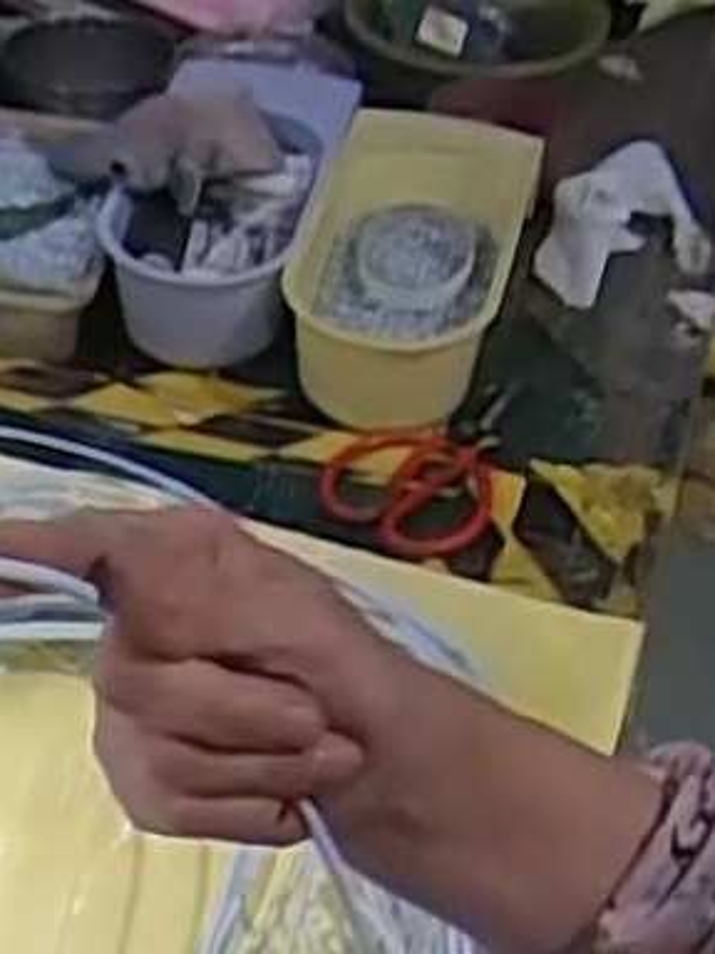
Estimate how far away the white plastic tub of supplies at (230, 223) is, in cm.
123.4
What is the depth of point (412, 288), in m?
1.111
